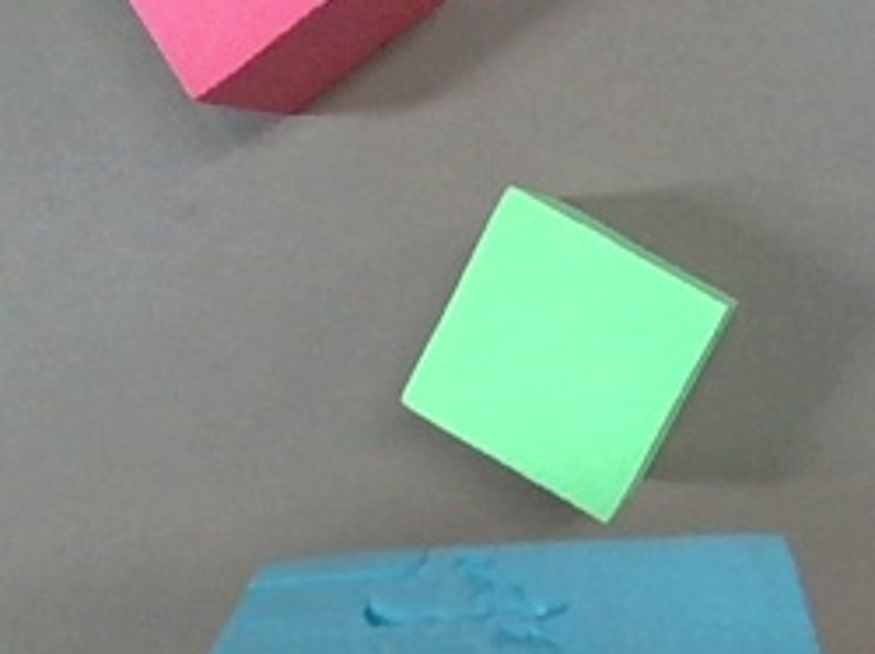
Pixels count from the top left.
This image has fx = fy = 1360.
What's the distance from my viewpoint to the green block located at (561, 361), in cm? approx. 32.7 cm
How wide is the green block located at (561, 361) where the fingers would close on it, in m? approx. 0.060 m
